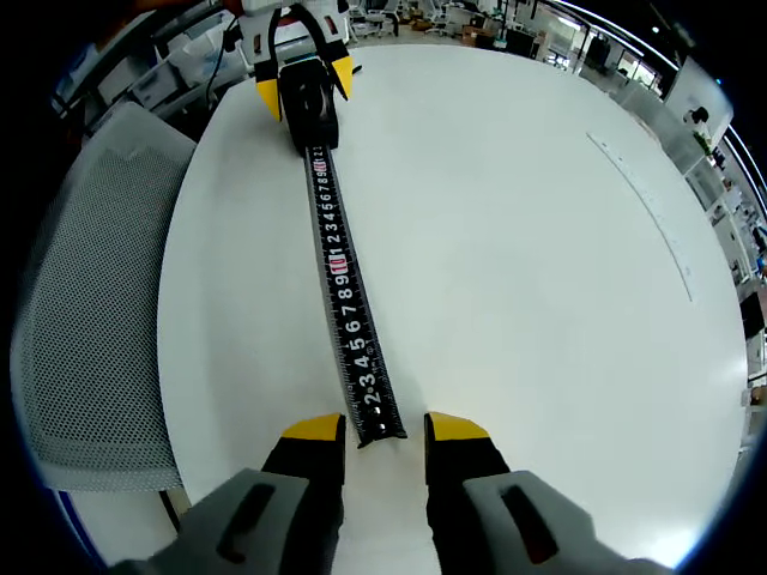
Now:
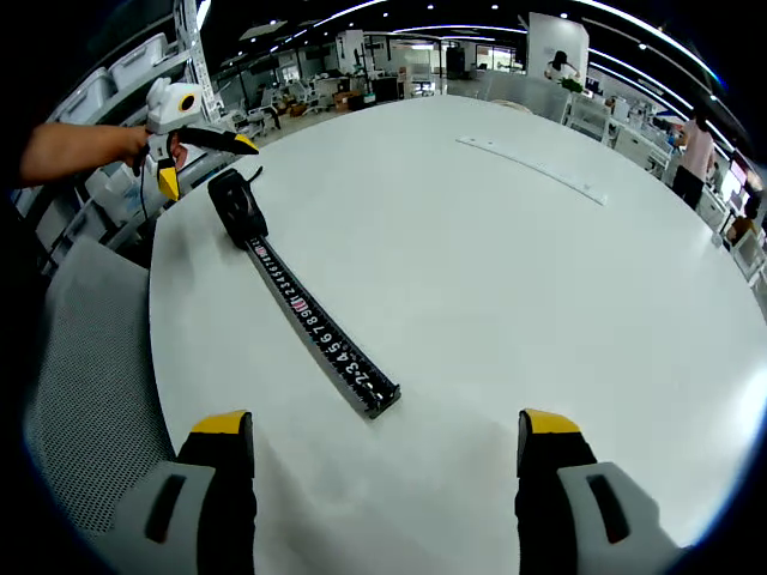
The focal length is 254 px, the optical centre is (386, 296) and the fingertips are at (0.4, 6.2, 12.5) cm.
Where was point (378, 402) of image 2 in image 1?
[376, 434]
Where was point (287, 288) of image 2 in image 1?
[331, 232]
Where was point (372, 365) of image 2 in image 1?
[389, 391]
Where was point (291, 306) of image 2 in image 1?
[328, 261]
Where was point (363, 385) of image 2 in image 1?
[370, 408]
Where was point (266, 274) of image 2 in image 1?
[314, 202]
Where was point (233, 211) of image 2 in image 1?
[301, 109]
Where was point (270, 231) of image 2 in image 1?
[339, 145]
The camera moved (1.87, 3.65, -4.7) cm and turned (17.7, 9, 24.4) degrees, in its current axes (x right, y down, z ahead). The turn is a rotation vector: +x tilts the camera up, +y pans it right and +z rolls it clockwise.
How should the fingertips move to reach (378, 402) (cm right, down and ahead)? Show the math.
In image 1: (376, 434)
Lens distortion: large, but it mostly cancels out here
Without the rotation = (376, 434) rotated by (-17.7, -9, -24.4) degrees = (422, 556)
Parallax in y = 556 - 402 = 154 px
Pixels from centre = 556 - 296 = 260 px
Depth = (focal length * move down - pixels from centre * move ahead) / parallax = (254 * 3.65 - 260 * (-4.7)) / 154 = (927.1 - (-1222)) / 154 = 2149.1 / 154 = 14.0 cm
Right of the camera ~ -0.5 cm
Down from the camera ~ 6.2 cm
From the fingertips = (right, down, depth) - fingertips = (-0.5, 6.2, 14.0) - (0.4, 6.2, 12.5) = (-0.9, 0.0, 1.5) cm
Between the fingers? maybe
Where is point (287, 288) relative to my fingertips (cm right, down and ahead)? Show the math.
In image 1: (331, 232)
Lens distortion: small
Without the rotation = (331, 232) rotated by (-17.7, -9, -24.4) degrees = (283, 346)
Parallax in y = 346 - 288 = 58 px
Pixels from centre = 346 - 296 = 50 px
Depth = (focal length * move down - pixels from centre * move ahead) / parallax = (254 * 3.65 - 50 * (-4.7)) / 58 = (927.1 - (-235)) / 58 = 1162.1 / 58 = 20.0 cm
Right of the camera ~ -8.3 cm
Down from the camera ~ -0.7 cm
From the fingertips = (right, down, depth) - fingertips = (-8.3, -0.7, 20.0) - (0.4, 6.2, 12.5) = (-8.7, -6.9, 7.5) cm
Between the fingers? no
